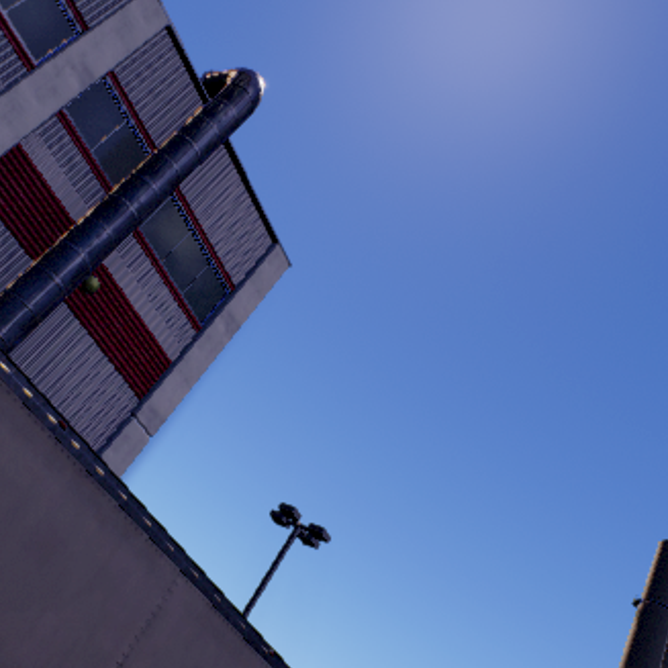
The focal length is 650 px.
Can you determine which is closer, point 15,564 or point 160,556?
point 15,564

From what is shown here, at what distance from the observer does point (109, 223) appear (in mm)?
13871

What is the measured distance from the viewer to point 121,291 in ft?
53.9

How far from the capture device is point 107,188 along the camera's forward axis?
1586 centimetres

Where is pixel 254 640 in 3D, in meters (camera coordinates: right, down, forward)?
(-1.29, 4.71, 9.77)

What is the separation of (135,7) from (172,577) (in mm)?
13921

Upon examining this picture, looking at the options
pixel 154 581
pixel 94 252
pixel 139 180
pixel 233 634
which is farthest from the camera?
pixel 139 180

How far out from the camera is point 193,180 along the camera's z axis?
59.6ft

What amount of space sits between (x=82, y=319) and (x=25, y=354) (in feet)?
5.66

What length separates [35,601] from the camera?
6.81 m

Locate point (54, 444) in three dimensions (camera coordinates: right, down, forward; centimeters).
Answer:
(-319, 124, 693)

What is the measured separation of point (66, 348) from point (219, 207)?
6430mm

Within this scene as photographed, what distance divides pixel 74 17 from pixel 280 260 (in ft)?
30.1

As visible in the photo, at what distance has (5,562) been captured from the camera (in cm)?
651

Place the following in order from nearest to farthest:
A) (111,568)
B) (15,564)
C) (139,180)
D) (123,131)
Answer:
(15,564), (111,568), (139,180), (123,131)

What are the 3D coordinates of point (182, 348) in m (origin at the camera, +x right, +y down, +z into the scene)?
(-4.47, 0.42, 18.31)

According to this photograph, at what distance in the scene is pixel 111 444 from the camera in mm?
16244

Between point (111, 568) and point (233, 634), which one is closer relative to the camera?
point (111, 568)

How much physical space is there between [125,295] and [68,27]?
644cm

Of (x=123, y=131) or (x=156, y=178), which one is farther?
(x=123, y=131)

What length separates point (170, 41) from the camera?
56.4ft

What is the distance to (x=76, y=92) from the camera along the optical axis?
1478 centimetres

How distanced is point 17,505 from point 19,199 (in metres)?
9.61
